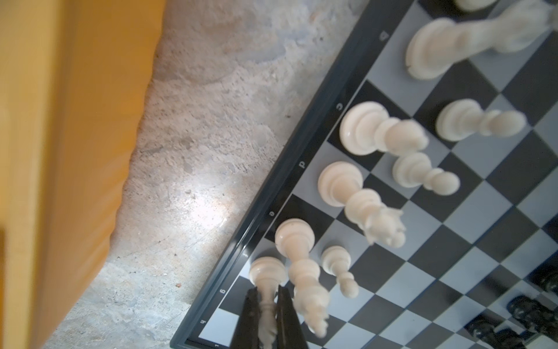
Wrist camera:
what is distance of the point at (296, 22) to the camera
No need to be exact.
88 mm
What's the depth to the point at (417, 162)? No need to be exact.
87 mm
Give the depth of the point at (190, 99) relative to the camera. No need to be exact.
96 mm
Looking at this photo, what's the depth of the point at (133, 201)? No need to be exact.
113 mm
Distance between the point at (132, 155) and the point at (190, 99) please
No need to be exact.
42 mm
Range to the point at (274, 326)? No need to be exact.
80 mm
